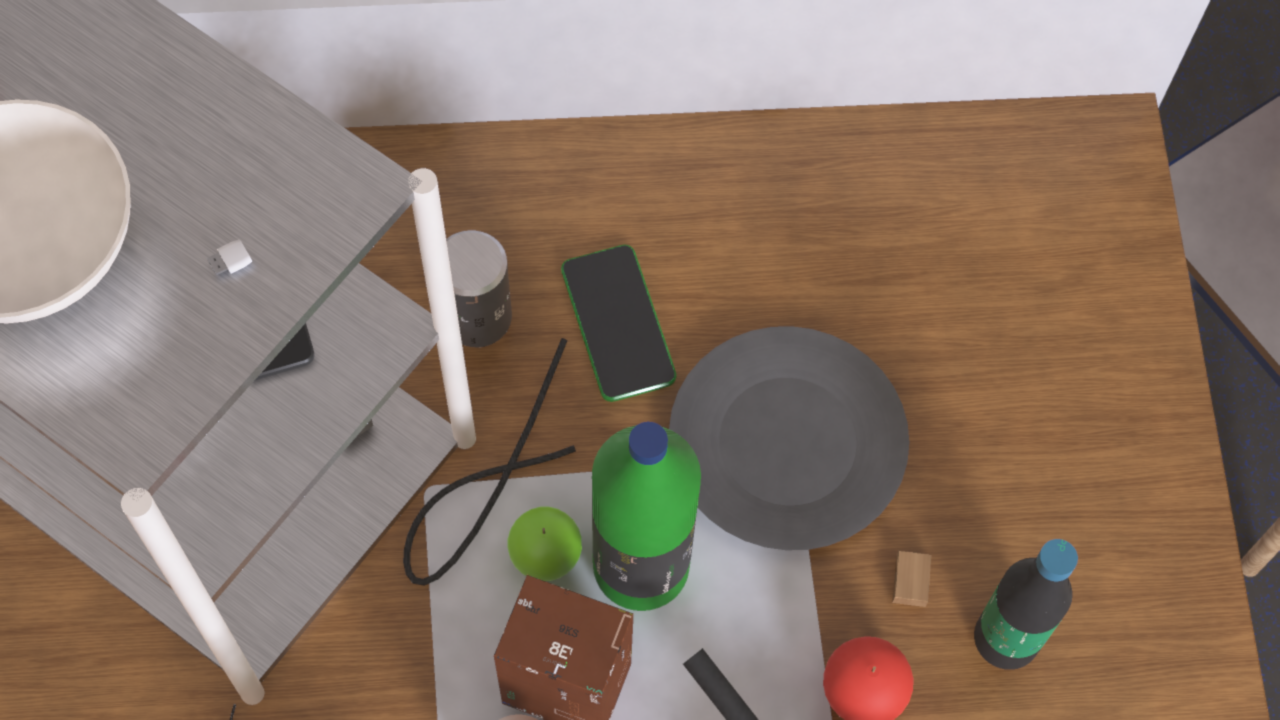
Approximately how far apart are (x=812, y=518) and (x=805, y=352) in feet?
0.540

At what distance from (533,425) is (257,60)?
427mm

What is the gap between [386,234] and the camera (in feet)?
6.635

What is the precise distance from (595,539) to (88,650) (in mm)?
470

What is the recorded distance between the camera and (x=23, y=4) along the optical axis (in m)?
1.532

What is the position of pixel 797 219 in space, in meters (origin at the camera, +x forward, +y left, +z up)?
(2.036, -0.154, 0.137)

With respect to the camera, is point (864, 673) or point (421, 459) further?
point (421, 459)

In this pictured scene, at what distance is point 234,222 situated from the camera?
146.3 centimetres

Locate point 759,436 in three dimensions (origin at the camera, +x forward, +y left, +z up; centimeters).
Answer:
(194.0, -11.1, -7.1)

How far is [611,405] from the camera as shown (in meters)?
1.955

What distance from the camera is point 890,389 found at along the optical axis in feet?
6.389

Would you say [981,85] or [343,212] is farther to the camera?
[981,85]

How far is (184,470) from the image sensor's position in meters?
1.649

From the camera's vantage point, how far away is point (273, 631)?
185.0 cm

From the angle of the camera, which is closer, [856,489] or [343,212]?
[343,212]

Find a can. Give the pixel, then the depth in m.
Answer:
(480, 287), 1.866 m

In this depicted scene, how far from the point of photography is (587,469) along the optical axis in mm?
1929

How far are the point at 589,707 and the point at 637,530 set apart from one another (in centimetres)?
16.8
